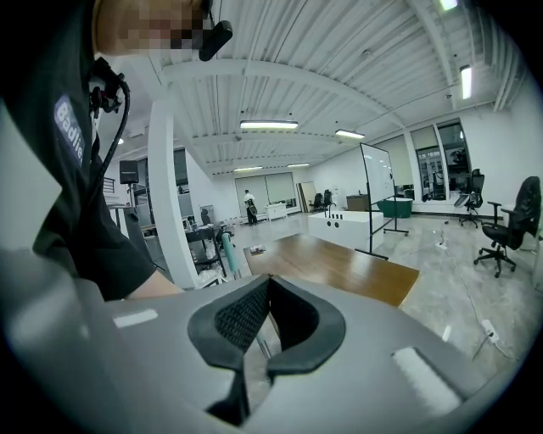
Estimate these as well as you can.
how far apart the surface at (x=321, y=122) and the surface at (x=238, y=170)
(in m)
3.42
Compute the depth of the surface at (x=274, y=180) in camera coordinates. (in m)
5.08
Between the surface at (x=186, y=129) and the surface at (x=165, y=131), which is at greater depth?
surface at (x=186, y=129)
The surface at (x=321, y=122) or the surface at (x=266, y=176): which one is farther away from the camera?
surface at (x=266, y=176)
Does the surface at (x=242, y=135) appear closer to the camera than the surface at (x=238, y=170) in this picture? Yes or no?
yes
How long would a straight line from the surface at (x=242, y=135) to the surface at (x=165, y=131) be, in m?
2.10
